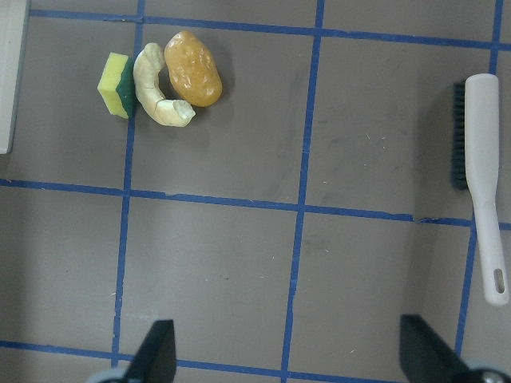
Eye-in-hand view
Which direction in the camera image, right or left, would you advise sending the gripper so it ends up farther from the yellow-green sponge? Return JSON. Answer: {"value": "right"}
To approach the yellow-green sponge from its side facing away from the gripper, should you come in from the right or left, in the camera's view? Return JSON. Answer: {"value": "left"}
